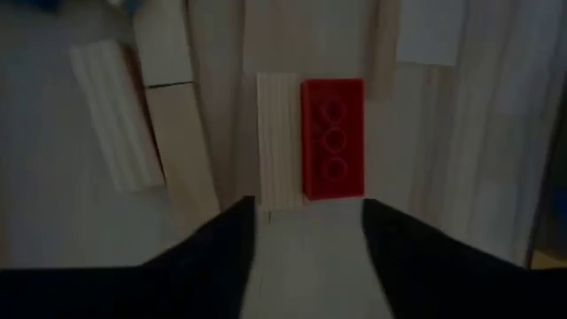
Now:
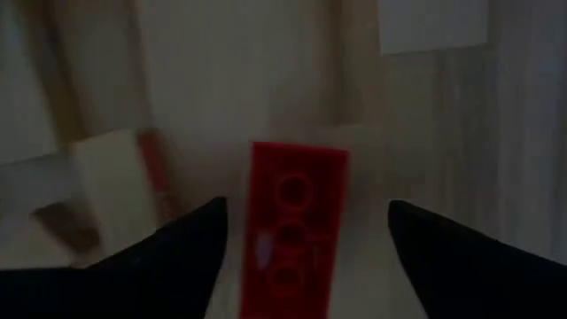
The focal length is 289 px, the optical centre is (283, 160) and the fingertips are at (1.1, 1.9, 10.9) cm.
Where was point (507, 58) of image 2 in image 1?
[464, 80]
